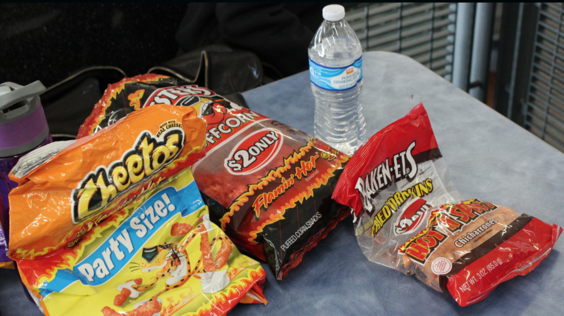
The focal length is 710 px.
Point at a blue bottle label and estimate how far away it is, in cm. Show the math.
Location: (336, 76)
Edges: (309, 76), (361, 74)
Apparent size = √((361 - 309)² + (76 - 74)²) = 52 px
Physical size ≈ 6.1 cm
Distance from the camera = focal length × physical size / apparent size = 710 × 6.1 / 52 = 83.3 cm
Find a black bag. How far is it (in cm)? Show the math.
Location: (183, 67)
Edges: (44, 105), (260, 62)
Apparent size = √((260 - 44)² + (105 - 62)²) = 220 px
Physical size ≈ 33.6 cm
Distance from the camera = focal length × physical size / apparent size = 710 × 33.6 / 220 = 108.4 cm
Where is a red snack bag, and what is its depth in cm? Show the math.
Location: (245, 169)
Edges: (123, 79), (330, 229)
Apparent size = √((330 - 123)² + (229 - 79)²) = 256 px
Physical size ≈ 28.2 cm
Distance from the camera = focal length × physical size / apparent size = 710 × 28.2 / 256 = 78.2 cm
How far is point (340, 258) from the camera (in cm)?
77.2
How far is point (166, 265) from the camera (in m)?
0.719
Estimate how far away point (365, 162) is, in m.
0.747
